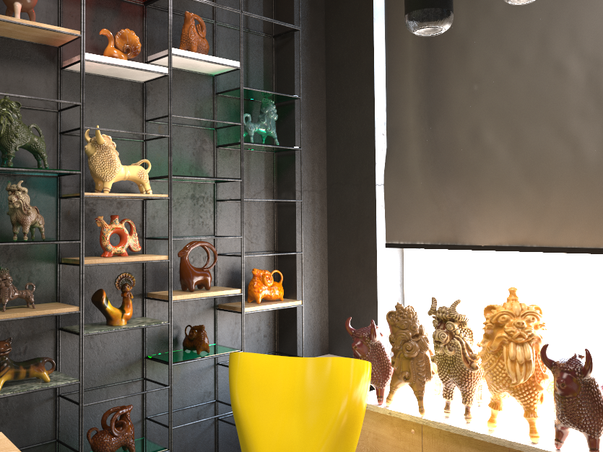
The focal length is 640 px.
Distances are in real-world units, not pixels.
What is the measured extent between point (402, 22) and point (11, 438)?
3.18 m

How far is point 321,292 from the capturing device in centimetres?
439

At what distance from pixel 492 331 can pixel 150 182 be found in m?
2.03

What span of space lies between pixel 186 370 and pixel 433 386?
4.72 feet

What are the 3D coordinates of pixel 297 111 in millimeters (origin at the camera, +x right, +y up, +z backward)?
(-24, 764, -4232)

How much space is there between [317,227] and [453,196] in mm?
1038

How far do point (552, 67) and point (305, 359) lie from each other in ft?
6.37

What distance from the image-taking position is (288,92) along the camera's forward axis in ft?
14.0

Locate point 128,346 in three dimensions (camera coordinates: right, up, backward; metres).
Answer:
(-0.96, -0.67, -3.58)

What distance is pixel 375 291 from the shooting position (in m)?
4.13

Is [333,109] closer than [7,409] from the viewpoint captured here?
No

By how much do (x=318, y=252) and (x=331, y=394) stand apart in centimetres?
172

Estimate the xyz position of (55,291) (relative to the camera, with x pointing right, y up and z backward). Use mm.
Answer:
(-1258, -334, -3287)

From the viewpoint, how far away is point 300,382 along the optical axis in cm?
283

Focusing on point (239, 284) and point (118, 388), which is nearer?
point (118, 388)

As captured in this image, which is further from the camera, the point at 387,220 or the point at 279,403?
the point at 387,220

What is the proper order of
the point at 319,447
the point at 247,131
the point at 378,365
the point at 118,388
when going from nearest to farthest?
the point at 319,447 → the point at 378,365 → the point at 118,388 → the point at 247,131

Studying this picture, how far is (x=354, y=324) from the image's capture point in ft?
14.0

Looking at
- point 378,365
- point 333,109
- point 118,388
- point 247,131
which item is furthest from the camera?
point 333,109

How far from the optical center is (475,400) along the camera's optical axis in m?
3.41

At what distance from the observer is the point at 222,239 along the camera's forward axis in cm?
402

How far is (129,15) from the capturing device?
3564mm

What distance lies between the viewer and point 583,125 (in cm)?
316
